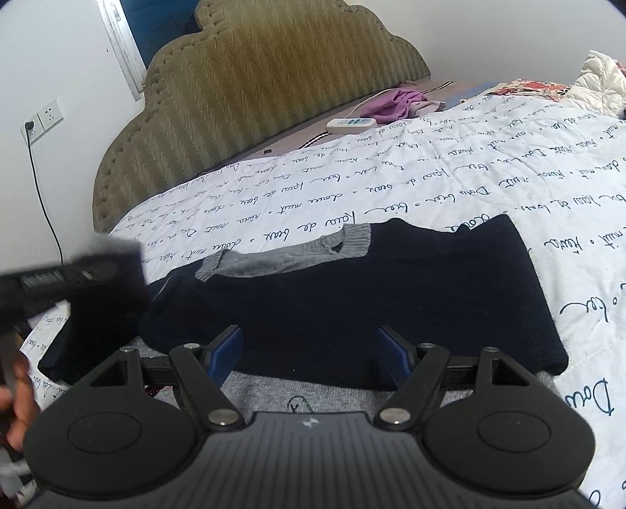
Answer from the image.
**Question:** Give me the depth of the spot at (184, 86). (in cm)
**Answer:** 86.3 centimetres

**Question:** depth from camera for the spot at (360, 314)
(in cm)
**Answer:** 20.9 centimetres

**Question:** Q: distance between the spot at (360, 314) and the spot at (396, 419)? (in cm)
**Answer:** 15.5 centimetres

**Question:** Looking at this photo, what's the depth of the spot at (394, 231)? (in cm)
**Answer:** 27.8 centimetres

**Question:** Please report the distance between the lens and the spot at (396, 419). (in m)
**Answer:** 0.055 metres

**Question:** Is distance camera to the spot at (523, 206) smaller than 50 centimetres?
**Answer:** yep

